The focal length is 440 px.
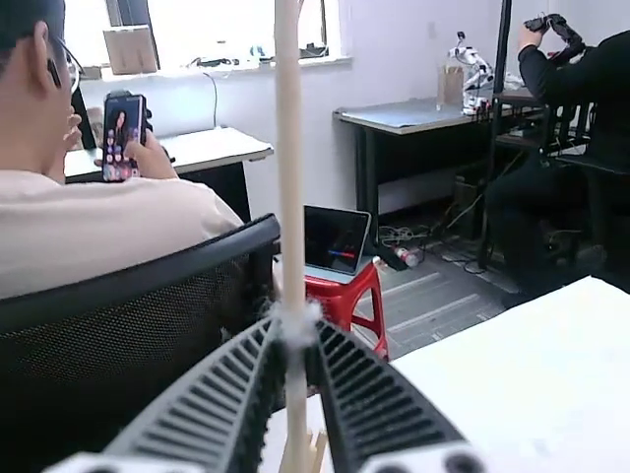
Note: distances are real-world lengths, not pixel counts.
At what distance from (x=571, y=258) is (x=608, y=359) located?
1.883 metres

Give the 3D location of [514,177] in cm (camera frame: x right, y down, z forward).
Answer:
(82.4, -24.8, 185.6)

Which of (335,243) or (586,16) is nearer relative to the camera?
(335,243)

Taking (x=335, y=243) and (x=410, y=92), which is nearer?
(x=335, y=243)

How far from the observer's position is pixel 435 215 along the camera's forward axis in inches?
112.26

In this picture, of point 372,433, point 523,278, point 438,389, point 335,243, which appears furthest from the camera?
point 523,278

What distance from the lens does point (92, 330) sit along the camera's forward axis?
468 millimetres

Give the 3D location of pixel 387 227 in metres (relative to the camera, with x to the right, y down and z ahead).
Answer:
(0.436, -0.063, 2.720)

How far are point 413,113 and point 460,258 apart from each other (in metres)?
0.795

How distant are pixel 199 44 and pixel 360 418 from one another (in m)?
2.203

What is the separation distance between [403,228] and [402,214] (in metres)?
0.116

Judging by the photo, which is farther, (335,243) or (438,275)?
(438,275)

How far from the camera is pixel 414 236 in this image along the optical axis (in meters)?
2.589

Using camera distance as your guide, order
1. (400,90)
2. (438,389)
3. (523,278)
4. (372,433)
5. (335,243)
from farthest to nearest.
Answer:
(400,90) > (523,278) > (335,243) > (438,389) > (372,433)

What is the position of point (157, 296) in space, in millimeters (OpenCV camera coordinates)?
(-178, 65, 497)

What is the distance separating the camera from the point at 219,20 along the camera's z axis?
2026mm

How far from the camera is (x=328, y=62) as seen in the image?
226.8 cm

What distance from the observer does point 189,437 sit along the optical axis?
0.084 metres

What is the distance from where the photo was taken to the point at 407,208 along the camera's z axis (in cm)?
278.0

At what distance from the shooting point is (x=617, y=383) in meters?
0.472

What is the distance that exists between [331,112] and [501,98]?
33.25 inches

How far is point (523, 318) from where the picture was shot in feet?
1.924

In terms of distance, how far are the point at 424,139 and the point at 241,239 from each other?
2.160 metres
